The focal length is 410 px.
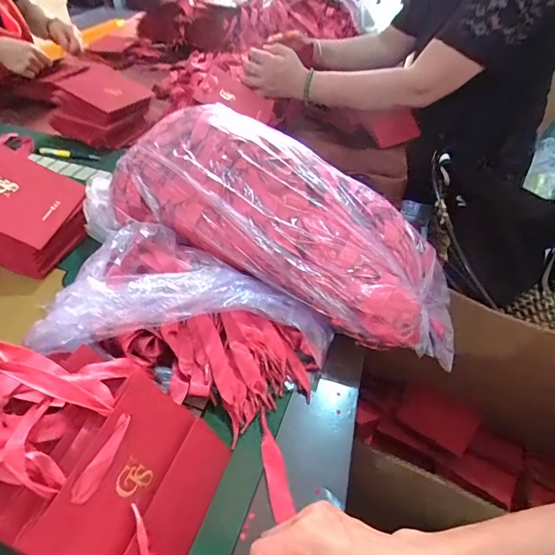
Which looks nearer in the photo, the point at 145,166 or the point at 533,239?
the point at 145,166

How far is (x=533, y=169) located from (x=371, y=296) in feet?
2.935

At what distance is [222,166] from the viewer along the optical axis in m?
0.541

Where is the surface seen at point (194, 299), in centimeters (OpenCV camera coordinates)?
(-8.9, 2.4, 44.6)

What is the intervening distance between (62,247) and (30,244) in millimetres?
54

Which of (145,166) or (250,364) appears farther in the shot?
(145,166)

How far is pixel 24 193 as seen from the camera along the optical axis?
0.575 meters

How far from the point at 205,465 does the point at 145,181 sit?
0.374m

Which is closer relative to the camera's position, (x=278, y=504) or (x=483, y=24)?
(x=278, y=504)

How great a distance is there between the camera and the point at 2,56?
91.6cm

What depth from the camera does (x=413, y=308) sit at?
1.573 ft

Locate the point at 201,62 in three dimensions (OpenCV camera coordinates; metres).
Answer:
(-0.212, -0.598, 1.151)

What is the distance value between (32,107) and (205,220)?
79.2 centimetres

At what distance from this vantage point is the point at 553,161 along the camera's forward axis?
1060mm

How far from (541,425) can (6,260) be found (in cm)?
95.7

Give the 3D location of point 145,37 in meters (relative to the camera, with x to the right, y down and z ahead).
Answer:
(-0.404, -0.736, 1.270)

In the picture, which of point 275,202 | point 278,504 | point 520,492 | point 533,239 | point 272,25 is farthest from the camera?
point 272,25

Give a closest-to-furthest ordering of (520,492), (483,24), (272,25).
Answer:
(483,24), (520,492), (272,25)

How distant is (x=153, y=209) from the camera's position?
567 millimetres

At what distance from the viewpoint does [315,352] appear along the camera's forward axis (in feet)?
1.572

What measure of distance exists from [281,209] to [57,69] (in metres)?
0.980

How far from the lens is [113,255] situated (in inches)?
18.58

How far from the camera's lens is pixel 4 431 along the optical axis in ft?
1.009
